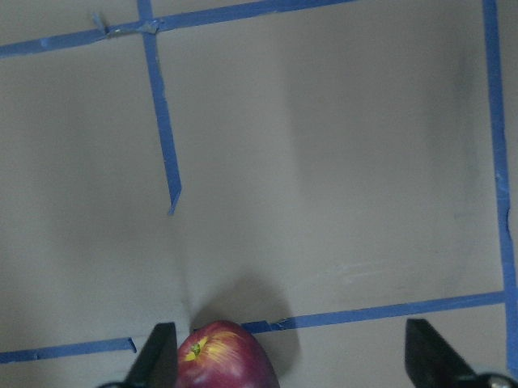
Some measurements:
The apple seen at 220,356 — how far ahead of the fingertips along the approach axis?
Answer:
Roughly 90 millimetres
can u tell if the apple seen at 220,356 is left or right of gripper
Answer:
Left
